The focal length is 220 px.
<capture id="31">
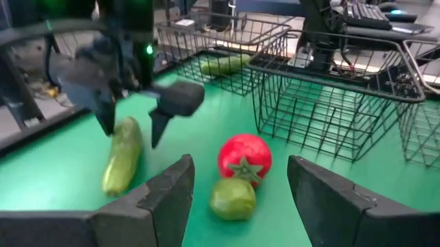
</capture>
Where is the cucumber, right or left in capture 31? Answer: Left
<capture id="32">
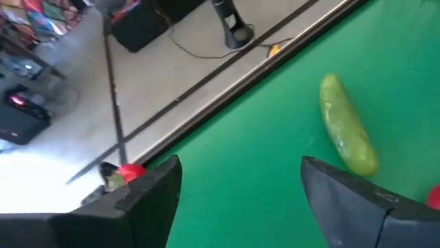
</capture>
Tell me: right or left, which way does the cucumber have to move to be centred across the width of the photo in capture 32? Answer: Left
